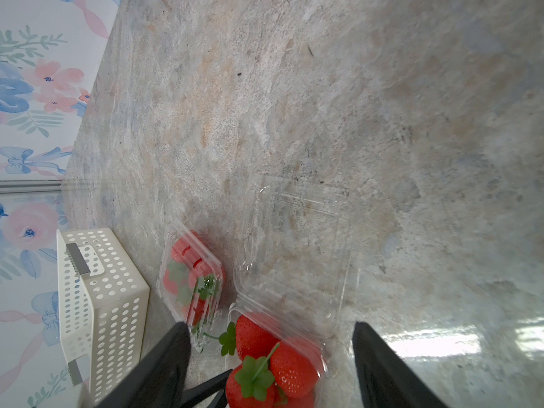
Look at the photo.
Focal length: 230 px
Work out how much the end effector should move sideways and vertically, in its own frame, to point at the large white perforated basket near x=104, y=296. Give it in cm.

Shift 25.7 cm to the left and 18.2 cm down.

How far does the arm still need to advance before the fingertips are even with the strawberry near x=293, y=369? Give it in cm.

About 4.3 cm along the axis.

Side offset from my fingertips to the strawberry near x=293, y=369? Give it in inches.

Looks like 0.5 in to the right.

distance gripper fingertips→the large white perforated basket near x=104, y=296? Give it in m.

Distance is 0.365 m.

